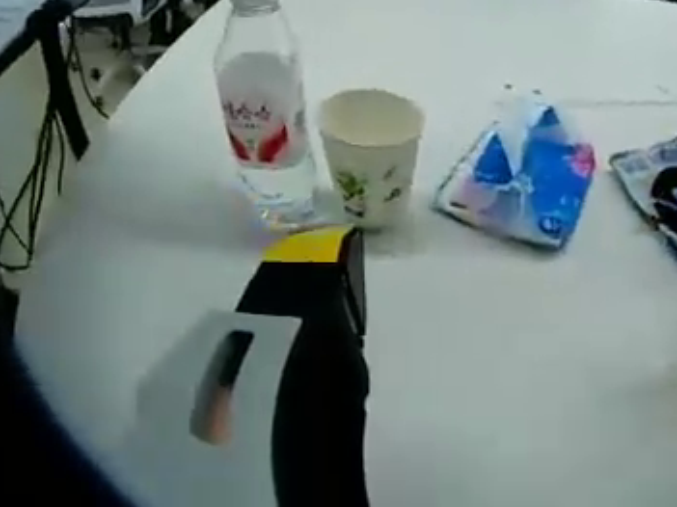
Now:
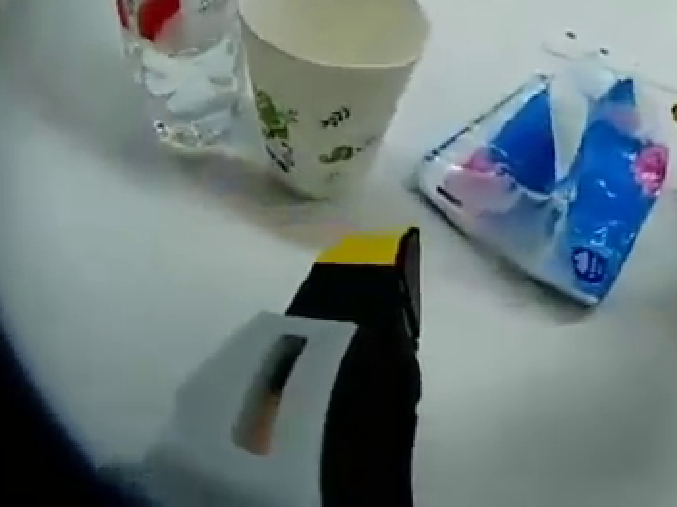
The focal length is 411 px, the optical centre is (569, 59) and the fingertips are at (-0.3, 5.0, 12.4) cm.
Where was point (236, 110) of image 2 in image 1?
[317, 193]
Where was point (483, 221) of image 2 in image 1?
[481, 215]
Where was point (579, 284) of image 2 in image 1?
[547, 236]
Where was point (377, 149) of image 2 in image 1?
[410, 189]
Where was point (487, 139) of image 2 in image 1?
[471, 169]
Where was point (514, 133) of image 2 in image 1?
[485, 161]
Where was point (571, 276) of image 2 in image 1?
[540, 232]
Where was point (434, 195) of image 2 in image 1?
[448, 207]
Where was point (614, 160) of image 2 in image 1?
[556, 162]
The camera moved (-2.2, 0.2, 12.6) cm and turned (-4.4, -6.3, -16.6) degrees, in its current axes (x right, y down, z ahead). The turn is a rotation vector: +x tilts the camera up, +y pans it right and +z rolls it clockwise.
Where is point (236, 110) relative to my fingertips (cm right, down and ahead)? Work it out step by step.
Same point in image 1: (317, 193)
Lens distortion: too large to triangulate
Depth by eye ≈ 14.3 cm
Right of the camera ≈ -15.6 cm
Down from the camera ≈ 2.4 cm
From the fingertips = (right, down, depth) − fingertips = (-15.6, 2.4, 14.3) − (-0.3, 5.0, 12.4) = (-15.3, -2.6, 1.9) cm
Between the fingers? no
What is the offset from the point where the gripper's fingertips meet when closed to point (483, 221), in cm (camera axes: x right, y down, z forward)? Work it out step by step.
Same point in image 1: (481, 215)
Lens distortion: small
With the camera's turn undone = (481, 215) rotated by (4.4, 6.3, 16.6) degrees = (494, 154)
Parallax in y = 154 − 221 = -67 px
Pixels from centre = 154 − 59 = 95 px
Depth = (focal length × move down − pixels from centre × move ahead) / parallax = (411 × 0.2 − 95 × 12.6) / (-67) = (82.2 − 1197) / (-67) = -1114.8 / (-67) = 16.6 cm
Right of the camera ≈ -3.8 cm
Down from the camera ≈ 7.1 cm
From the fingertips = (right, down, depth) − fingertips = (-3.8, 7.1, 16.6) − (-0.3, 5.0, 12.4) = (-3.5, 2.1, 4.2) cm
Between the fingers? no
